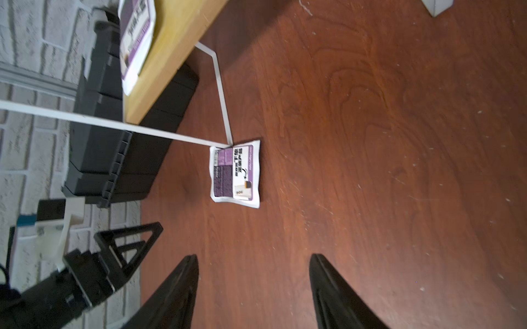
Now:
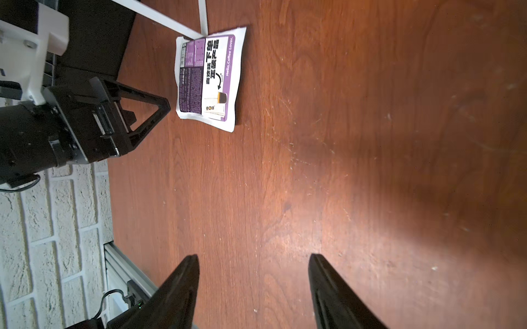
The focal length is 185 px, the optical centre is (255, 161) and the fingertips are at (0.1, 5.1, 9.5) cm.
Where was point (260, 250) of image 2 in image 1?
[294, 307]
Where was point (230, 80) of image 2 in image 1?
[252, 172]
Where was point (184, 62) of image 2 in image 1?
[217, 162]
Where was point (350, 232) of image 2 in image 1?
[359, 272]
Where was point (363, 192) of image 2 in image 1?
[359, 239]
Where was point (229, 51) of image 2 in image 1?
[250, 154]
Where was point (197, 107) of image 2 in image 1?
[229, 192]
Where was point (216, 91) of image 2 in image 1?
[243, 180]
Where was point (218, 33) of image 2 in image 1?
[241, 144]
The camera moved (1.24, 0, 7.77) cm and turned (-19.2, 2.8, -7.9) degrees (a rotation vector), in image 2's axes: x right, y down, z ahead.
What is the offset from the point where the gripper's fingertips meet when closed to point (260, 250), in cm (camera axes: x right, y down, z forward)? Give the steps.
In image 1: (294, 307)
Lens distortion: small, but non-square pixels can throw off triangulation
Depth by eye ≈ 19.4 cm
Right of the camera ≈ 0.5 cm
Down from the camera ≈ 8.8 cm
From the fingertips = (right, down, depth) - fingertips = (0.5, 8.8, 19.4) - (0.1, 5.1, 9.5) = (0.4, 3.7, 9.9) cm
Is that point where the fingertips would close? no
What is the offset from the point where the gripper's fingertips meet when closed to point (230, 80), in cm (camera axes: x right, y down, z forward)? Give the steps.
In image 1: (252, 172)
Lens distortion: small, but non-square pixels can throw off triangulation
Depth by eye ≈ 18.9 cm
Right of the camera ≈ -2.5 cm
Down from the camera ≈ -7.7 cm
From the fingertips = (right, down, depth) - fingertips = (-2.5, -7.7, 18.9) - (0.1, 5.1, 9.5) = (-2.6, -12.8, 9.4) cm
Is that point where the fingertips would close? no
